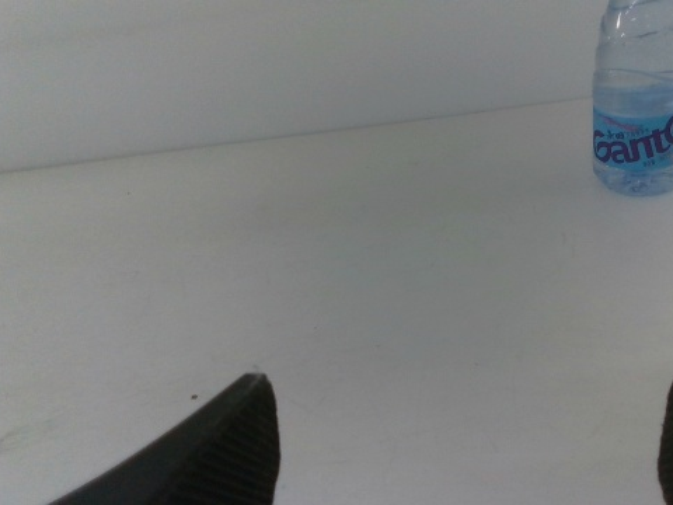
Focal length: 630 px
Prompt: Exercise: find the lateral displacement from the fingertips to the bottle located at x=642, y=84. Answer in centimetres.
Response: Right by 12.6 centimetres.

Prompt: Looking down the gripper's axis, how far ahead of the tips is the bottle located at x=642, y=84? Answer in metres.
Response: 0.324 metres.

